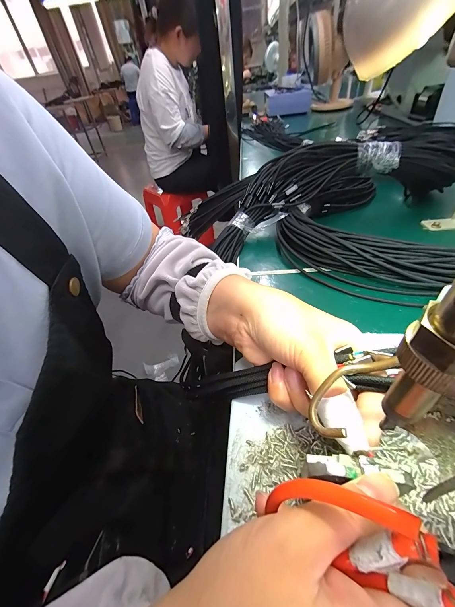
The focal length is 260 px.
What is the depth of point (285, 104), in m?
1.16
